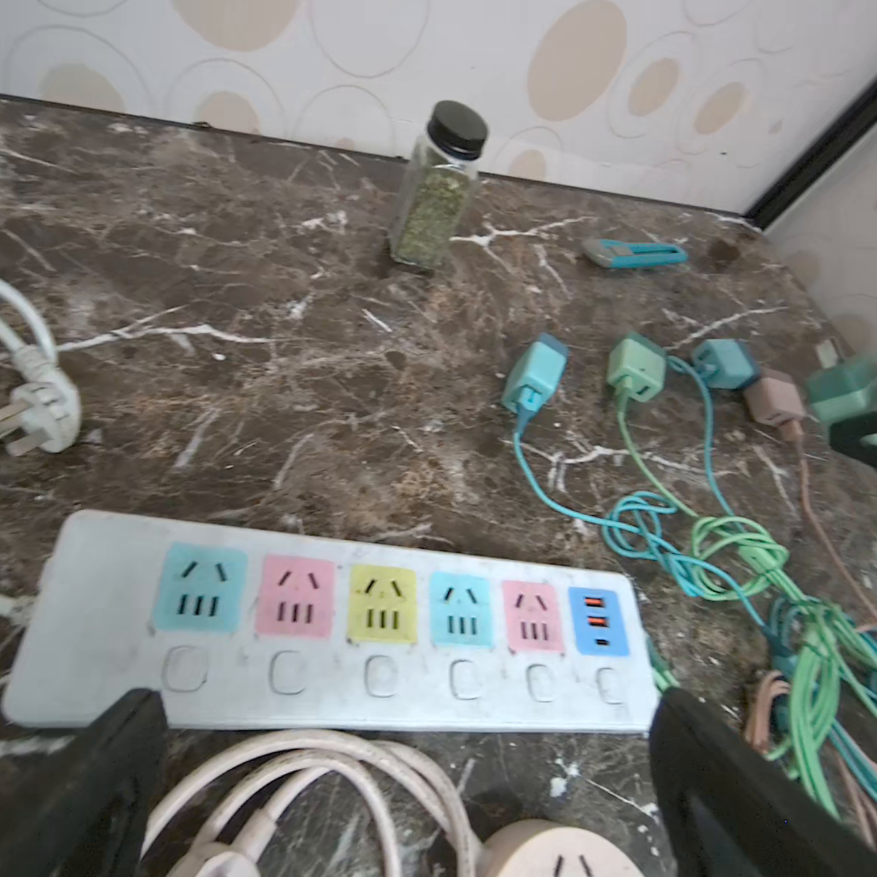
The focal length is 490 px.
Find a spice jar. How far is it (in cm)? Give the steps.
Position in the image: (438, 184)
Edges: (405, 174), (471, 196)
Size in the image = √((471 − 405)² + (196 − 174)²) = 70 px
True size ≈ 5.1 cm
Distance from the camera = focal length × true size ÷ size in the image = 490 × 5.1 ÷ 70 = 35.7 cm
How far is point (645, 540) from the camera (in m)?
0.324
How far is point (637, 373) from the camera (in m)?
0.404
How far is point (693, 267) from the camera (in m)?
0.575
